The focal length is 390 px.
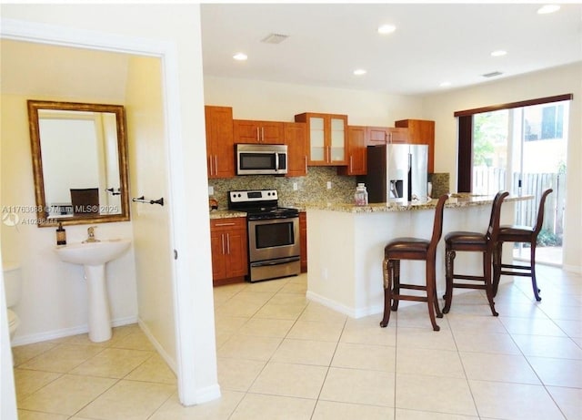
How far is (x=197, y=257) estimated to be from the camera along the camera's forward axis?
2.28m

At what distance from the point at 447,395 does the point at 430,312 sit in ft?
3.29

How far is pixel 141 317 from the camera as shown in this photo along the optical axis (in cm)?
352

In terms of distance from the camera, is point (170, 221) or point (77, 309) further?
point (77, 309)

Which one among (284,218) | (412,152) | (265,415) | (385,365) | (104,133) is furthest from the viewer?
(412,152)

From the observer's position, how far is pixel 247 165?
5016 millimetres

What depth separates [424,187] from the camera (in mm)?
6211

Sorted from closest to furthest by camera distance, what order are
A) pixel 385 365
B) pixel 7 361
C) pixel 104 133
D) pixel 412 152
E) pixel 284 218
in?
1. pixel 7 361
2. pixel 385 365
3. pixel 104 133
4. pixel 284 218
5. pixel 412 152

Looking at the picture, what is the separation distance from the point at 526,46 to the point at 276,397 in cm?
424

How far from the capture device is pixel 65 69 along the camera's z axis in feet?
9.88

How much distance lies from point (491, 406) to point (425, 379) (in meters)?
0.41

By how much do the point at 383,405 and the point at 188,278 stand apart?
1.33 meters

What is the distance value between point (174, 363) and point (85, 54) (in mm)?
2363

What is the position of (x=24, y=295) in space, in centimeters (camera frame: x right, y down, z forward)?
(-217, 69, 318)

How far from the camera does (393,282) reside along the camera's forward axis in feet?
11.8

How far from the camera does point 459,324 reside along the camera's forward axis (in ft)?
11.1

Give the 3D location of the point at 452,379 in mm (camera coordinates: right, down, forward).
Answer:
(1031, 1081, 2506)

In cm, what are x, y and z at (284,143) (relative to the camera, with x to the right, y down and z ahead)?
(-9, -90, 531)

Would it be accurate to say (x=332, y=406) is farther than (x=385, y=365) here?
No

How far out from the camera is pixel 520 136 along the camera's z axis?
19.0 ft

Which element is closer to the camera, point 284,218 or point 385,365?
point 385,365

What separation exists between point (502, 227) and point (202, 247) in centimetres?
335

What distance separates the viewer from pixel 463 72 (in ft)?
17.0
